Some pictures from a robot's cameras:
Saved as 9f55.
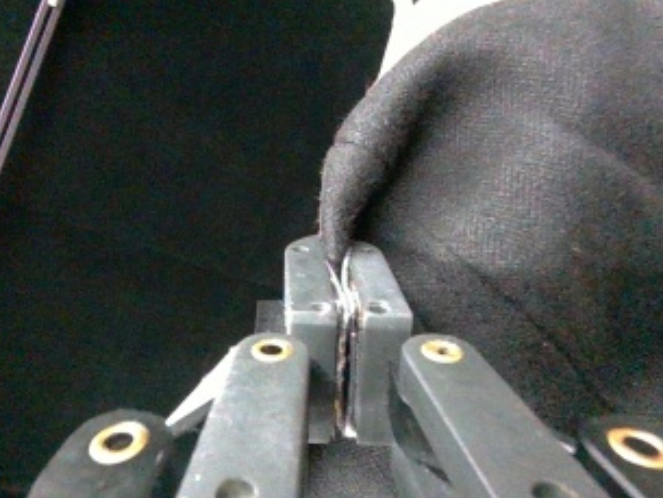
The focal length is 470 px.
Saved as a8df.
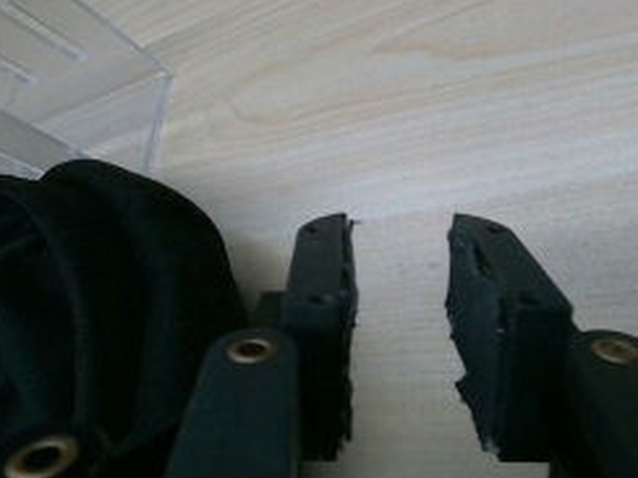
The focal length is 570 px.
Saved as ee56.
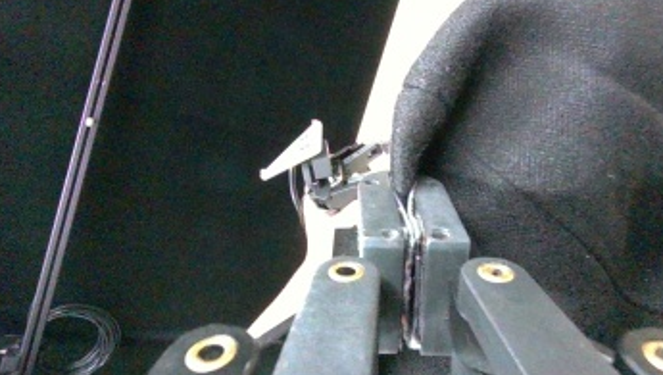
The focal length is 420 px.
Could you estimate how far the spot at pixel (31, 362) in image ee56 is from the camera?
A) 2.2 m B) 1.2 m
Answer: B
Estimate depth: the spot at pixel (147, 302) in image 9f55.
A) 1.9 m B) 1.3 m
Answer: B
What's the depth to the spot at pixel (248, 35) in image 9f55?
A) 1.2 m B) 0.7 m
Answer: A
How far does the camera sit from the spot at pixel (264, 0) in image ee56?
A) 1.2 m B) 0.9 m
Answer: A
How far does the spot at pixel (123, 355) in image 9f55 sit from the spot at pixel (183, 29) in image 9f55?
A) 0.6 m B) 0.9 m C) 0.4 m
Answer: B
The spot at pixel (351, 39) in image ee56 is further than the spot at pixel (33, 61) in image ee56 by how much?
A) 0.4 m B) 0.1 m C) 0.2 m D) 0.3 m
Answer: D
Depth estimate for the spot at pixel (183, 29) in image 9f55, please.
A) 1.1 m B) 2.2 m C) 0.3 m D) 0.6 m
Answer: A
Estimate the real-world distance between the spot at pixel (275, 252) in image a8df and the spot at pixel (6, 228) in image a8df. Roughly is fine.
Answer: 0.1 m
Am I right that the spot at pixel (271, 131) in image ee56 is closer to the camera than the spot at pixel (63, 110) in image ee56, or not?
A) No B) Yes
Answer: A
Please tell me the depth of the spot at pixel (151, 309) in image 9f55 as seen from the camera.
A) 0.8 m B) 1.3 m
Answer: B
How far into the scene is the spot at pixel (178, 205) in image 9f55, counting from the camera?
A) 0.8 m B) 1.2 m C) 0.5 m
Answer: B
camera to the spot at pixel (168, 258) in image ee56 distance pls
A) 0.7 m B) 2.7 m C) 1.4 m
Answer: C
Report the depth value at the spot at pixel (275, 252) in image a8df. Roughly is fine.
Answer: 0.2 m
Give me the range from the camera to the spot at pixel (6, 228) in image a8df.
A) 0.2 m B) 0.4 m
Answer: A
